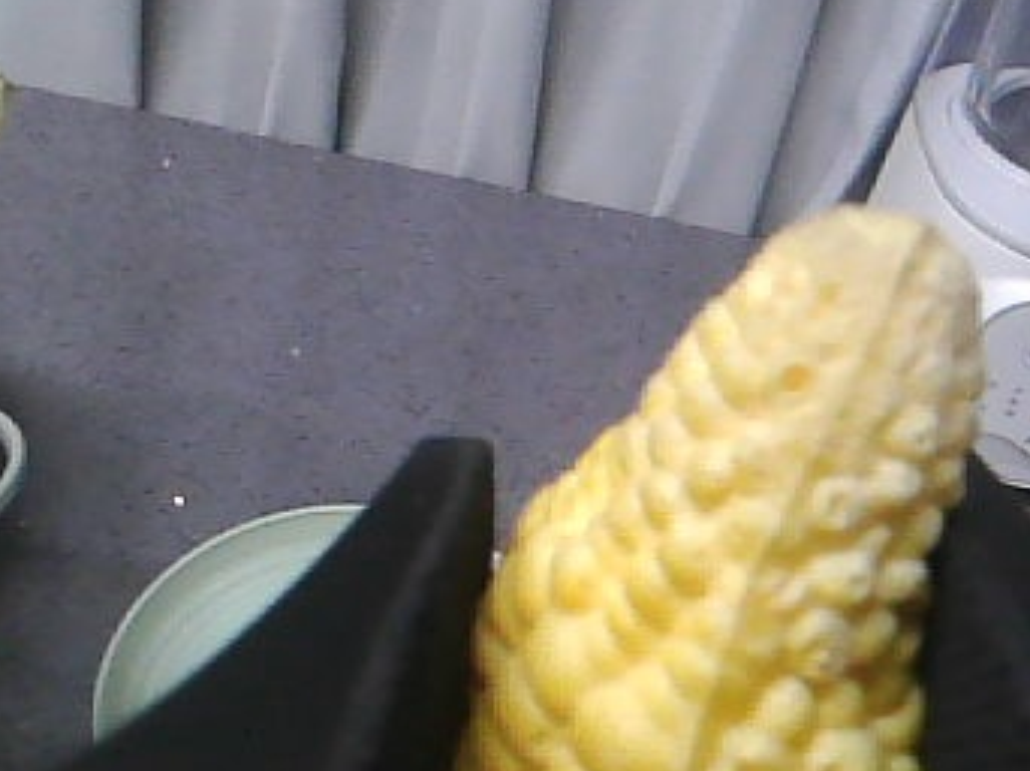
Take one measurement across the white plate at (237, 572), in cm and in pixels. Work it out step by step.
True span ≈ 12.4 cm
Edge pixels: (95, 691), (317, 506)
Span in the image = √((317 - 95)² + (691 - 506)²) = 289 px
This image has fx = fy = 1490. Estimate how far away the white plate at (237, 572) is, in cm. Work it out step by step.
Depth = focal length · true span / span in the image = 1490 · 12.4 / 289 = 63.9 cm
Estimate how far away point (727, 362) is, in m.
0.103
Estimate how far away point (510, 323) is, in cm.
87.1
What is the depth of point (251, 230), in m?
0.889
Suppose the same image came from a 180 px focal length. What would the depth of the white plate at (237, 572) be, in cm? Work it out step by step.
Depth = focal length · true span / span in the image = 180 · 12.4 / 289 = 7.7 cm
